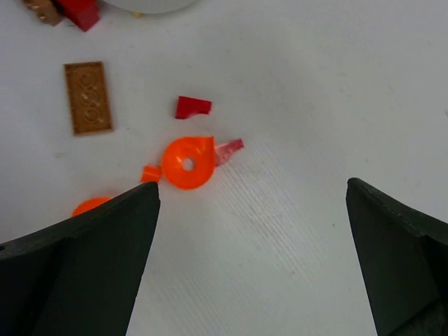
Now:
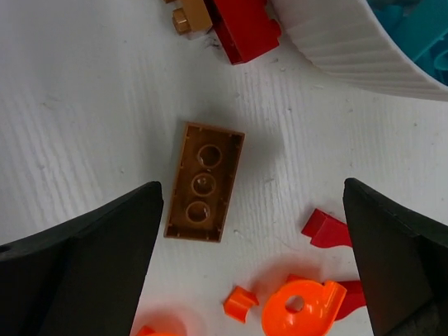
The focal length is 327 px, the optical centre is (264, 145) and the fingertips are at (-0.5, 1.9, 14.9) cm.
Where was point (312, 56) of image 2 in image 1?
[125, 6]
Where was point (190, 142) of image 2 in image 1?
[71, 75]
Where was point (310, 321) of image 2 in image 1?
[198, 165]
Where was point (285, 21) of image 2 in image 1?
out of view
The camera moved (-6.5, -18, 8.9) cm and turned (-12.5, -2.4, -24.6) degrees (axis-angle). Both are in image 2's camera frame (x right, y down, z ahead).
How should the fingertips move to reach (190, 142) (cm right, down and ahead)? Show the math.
Match in image 1: (71, 75)
Lens distortion: small
Without the rotation = (71, 75) rotated by (12.5, 2.4, 24.6) degrees = (136, -80)
Disparity in y = -80 − 142 = -222 px
Pixels from centre = -80 − 145 = -225 px
Depth = (focal length × move down − pixels from centre × move ahead) ÷ disparity = (327 × (-18) − (-225) × 8.9) ÷ (-222) = (-5886 − (-2002.5)) ÷ (-222) = -3883.5 ÷ (-222) = 17.5 cm
Right of the camera = (x − centre x) × depth ÷ focal length = (190 − 264) × 17.5 ÷ 327 = -4.0 cm
Down from the camera = (y − centre y) × depth ÷ focal length = (142 − 145) × 17.5 ÷ 327 = -0.2 cm
Offset = (right, down, depth) − fingertips = (-4.0, -0.2, 17.5) − (-0.5, 1.9, 14.9) = (-3.5, -2.1, 2.6) cm
Between the fingers? no
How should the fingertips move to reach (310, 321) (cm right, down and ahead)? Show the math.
Match in image 1: (198, 165)
Lens distortion: small
Without the rotation = (198, 165) rotated by (12.5, 2.4, 24.6) degrees = (224, 69)
Disparity in y = 69 − 321 = -252 px
Pixels from centre = 69 − 145 = -76 px
Depth = (focal length × move down − pixels from centre × move ahead) ÷ disparity = (327 × (-18) − (-76) × 8.9) ÷ (-252) = (-5886 − (-676.4)) ÷ (-252) = -5209.6 ÷ (-252) = 20.7 cm
Right of the camera ≈ 3.0 cm
Down from the camera ≈ 11.3 cm
Offset = (right, down, depth) − fingertips = (3.0, 11.3, 20.7) − (-0.5, 1.9, 14.9) = (3.5, 9.4, 5.8) cm
Between the fingers? no
